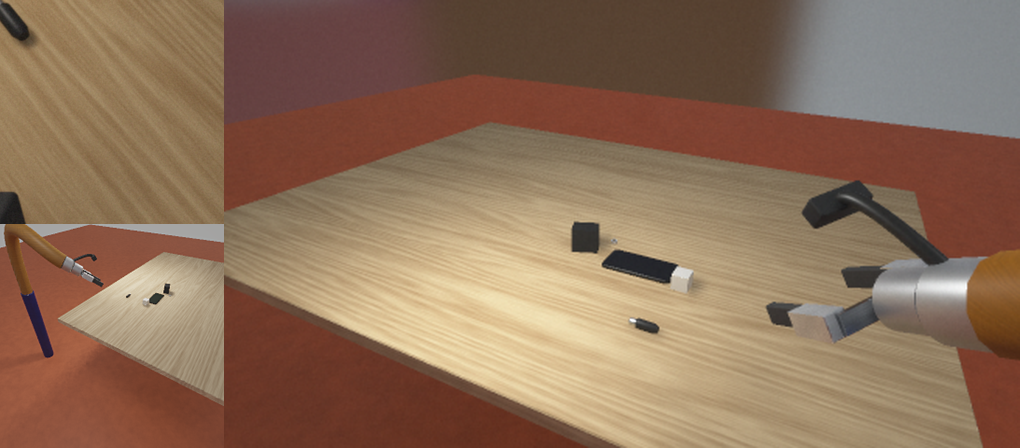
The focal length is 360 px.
The depth of the plug near <10, 18> is 34 centimeters.
The camera sees pixel <211, 129> at a depth of 32 centimeters.
Measured from the camera, pixel <55, 52> is 34 centimeters away.
Pixel <143, 118> is at a depth of 32 centimeters.
The actual distance between pixel <178, 130> and the plug near <10, 18> is close to 18 centimeters.
The camera's distance to pixel <178, 130> comes out to 32 centimeters.
The distance separating pixel <24, 152> and pixel <143, 118> is roughly 10 centimeters.
